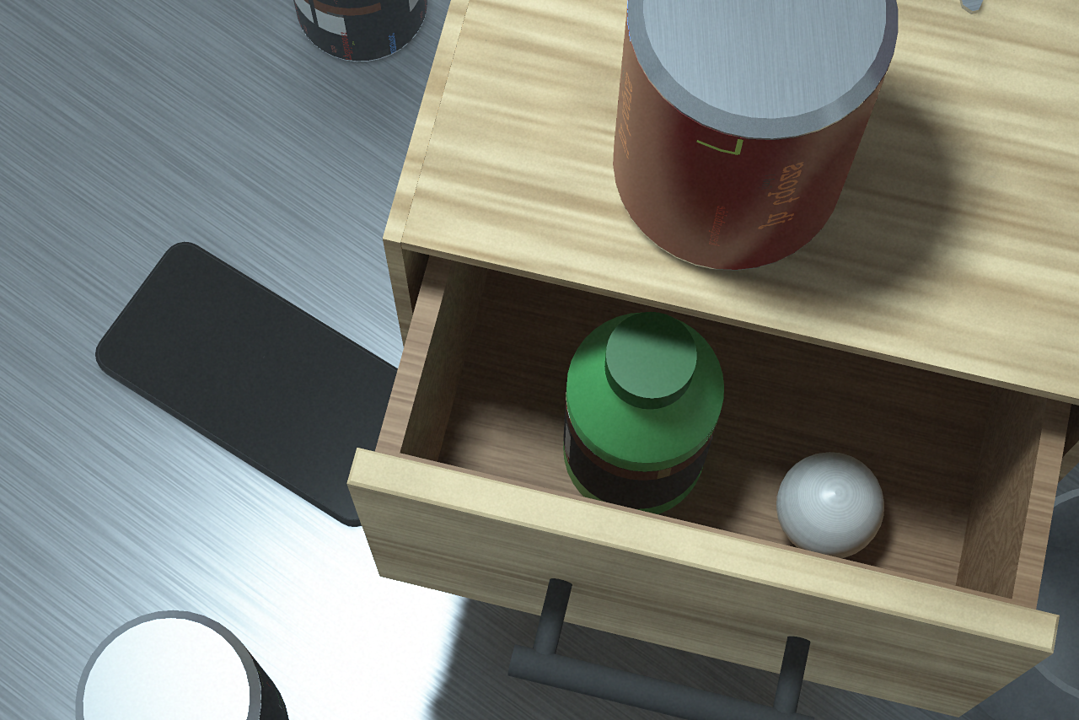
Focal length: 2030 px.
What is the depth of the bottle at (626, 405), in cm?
69.4
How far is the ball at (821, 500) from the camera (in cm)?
73.3
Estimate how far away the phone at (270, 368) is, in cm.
95.8
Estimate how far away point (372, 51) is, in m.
0.996
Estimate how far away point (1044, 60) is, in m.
0.666
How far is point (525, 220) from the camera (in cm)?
64.8
